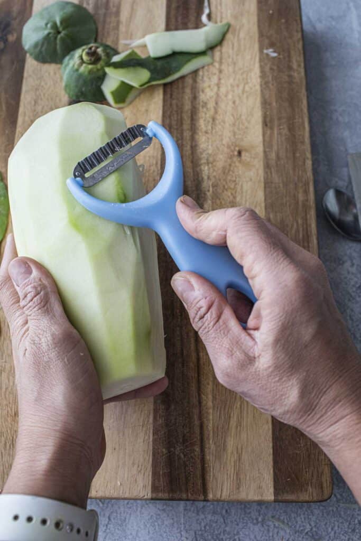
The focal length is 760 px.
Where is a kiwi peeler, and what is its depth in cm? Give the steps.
Location: (156, 206)
Endpoints: (99, 148), (253, 300)
Apparent span = sqrt((253 - 99)**2 + (300 - 148)**2) = 216 px
Physical span ~ 14.8 cm
Depth = focal length * physical span / apparent span = 760 * 14.8 / 216 = 52.1 cm
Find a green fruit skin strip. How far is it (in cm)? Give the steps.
Location: (157, 67)
Endpoints: (108, 73), (211, 60)
Apparent span = sqrt((211 - 108)**2 + (73 - 60)**2) = 104 px
Physical span ~ 9.0 cm
Depth = focal length * physical span / apparent span = 760 * 9.0 / 104 = 65.8 cm
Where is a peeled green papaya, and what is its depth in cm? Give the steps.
Location: (90, 245)
Endpoints: (47, 115), (140, 386)
Apparent span = sqrt((140 - 47)**2 + (386 - 115)**2) = 287 px
Physical span ~ 19.8 cm
Depth = focal length * physical span / apparent span = 760 * 19.8 / 287 = 52.4 cm
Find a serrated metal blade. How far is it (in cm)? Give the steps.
Location: (110, 152)
Endpoints: (74, 178), (146, 131)
Apparent span = sqrt((146 - 74)**2 + (178 - 131)**2) = 86 px
Physical span ~ 6.0 cm
Depth = focal length * physical span / apparent span = 760 * 6.0 / 86 = 53.0 cm
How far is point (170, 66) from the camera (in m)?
0.652
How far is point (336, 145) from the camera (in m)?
0.686
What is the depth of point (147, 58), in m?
0.653
